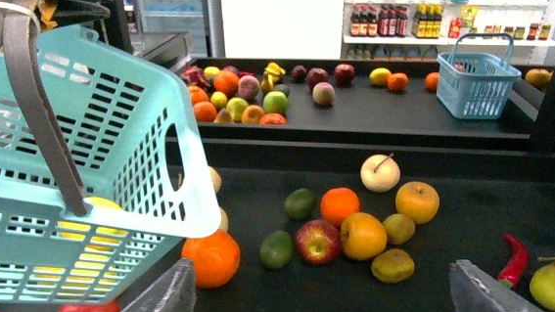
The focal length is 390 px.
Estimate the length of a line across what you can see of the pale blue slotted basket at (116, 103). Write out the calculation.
Actual size: about 31.3 cm
Edges: (97, 40), (97, 302)
Size in pixels = 302 - 40 = 262 px
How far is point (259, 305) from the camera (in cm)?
63.1
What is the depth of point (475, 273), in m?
0.09
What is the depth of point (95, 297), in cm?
42.8
